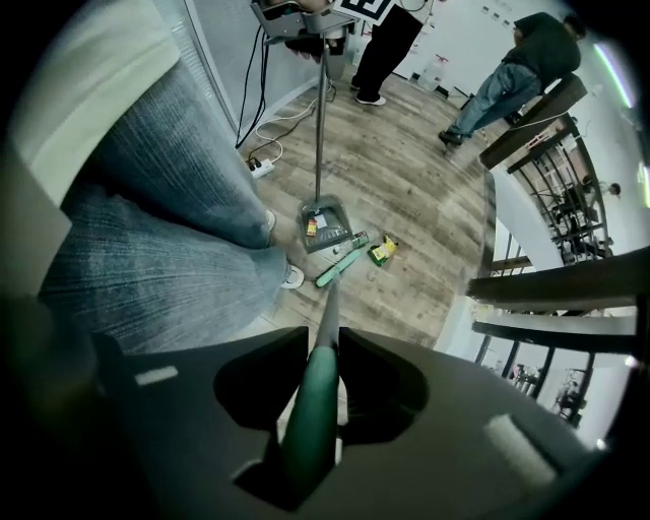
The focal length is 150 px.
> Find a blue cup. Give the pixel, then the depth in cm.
This photo doesn't show any blue cup.
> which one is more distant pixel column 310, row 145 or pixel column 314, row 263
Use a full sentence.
Of pixel column 310, row 145 and pixel column 314, row 263, the one farther from the camera is pixel column 310, row 145.
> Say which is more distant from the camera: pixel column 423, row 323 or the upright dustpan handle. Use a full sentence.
Depth comparison of pixel column 423, row 323 and the upright dustpan handle: the farther is pixel column 423, row 323.
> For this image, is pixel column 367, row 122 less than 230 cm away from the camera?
Yes.
